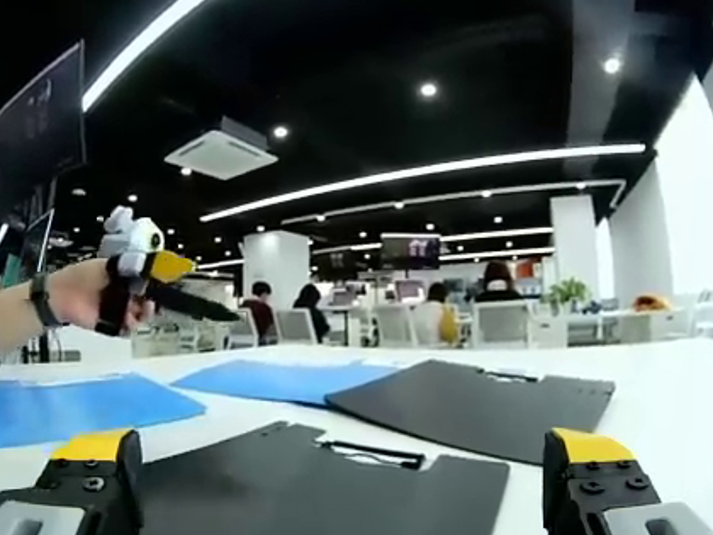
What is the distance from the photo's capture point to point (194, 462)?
0.776 ft

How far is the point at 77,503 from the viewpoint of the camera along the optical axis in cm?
5.2

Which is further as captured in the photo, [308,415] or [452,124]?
[452,124]

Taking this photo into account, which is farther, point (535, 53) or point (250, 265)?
point (250, 265)

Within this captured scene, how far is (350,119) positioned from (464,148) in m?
1.612

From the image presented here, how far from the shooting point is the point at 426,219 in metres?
6.458

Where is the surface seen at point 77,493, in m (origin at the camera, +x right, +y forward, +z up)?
(-0.070, 0.056, -0.057)

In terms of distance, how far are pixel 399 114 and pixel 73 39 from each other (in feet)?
10.977

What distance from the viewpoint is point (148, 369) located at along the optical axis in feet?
2.216

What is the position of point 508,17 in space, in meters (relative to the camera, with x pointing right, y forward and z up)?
(1.248, 2.181, 2.004)

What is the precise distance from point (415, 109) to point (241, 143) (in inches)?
75.70

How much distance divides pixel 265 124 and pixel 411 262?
2.249m

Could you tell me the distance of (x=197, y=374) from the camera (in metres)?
0.631

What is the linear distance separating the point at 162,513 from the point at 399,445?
23.1cm

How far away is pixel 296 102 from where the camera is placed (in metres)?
3.396

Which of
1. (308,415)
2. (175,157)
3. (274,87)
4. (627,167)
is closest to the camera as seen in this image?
(308,415)

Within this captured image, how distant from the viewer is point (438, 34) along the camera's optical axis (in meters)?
2.480

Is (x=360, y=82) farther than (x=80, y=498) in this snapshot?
Yes

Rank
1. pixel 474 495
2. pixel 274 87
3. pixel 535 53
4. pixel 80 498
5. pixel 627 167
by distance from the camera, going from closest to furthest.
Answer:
1. pixel 80 498
2. pixel 474 495
3. pixel 535 53
4. pixel 274 87
5. pixel 627 167

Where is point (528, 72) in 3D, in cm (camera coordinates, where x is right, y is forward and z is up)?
(169.1, 282.1, 189.3)

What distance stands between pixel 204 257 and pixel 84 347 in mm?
4110

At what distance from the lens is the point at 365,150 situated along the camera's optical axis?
14.733ft

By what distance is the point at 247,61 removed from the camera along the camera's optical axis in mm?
2693
